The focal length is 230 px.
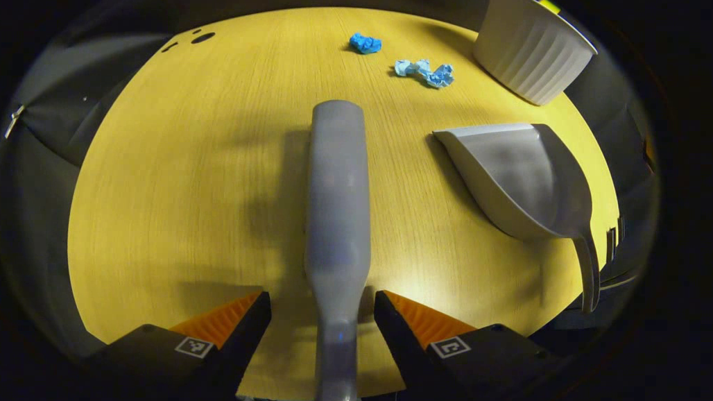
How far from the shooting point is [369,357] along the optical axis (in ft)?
0.44

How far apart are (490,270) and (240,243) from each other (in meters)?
0.22

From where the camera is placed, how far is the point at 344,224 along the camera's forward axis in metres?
0.11

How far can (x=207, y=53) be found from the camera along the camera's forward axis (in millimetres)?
218

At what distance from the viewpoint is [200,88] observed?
0.19m

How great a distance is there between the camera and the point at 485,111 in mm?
242

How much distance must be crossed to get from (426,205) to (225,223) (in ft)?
0.54

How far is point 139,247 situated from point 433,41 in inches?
21.60

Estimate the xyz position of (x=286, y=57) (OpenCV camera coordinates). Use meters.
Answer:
(-0.084, -0.216, 0.225)

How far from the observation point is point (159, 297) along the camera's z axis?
11.6cm

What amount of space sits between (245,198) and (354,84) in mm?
182

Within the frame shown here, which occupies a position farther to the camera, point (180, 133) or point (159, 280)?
point (180, 133)

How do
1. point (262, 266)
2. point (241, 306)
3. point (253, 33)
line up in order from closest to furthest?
point (241, 306)
point (262, 266)
point (253, 33)

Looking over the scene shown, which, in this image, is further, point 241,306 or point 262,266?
point 262,266

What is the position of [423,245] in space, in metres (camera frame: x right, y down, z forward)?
(0.055, 0.041, 0.171)

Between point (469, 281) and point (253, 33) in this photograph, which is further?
point (253, 33)

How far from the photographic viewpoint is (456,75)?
0.853 feet

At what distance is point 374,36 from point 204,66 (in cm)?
27.4

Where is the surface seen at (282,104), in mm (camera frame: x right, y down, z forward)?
(-72, -111, 197)

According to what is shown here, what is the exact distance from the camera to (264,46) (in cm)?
23.1

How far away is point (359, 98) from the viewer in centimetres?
21.3

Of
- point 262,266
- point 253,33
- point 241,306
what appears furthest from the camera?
point 253,33

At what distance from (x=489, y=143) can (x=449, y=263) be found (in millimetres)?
157
